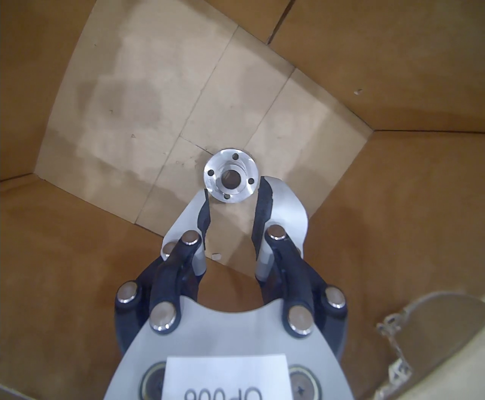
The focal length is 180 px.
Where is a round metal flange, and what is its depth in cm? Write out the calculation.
Pixel: (231, 175)
Edges: (216, 153), (244, 198)
Apparent span = √((244 - 216)² + (198 - 153)²) = 53 px
True span ≈ 5.4 cm
Depth = focal length × true span / apparent span = 180 × 5.4 / 53 = 18.3 cm
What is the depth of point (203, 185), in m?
0.192
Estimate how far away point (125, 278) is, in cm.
13.9
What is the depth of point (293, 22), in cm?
11.6
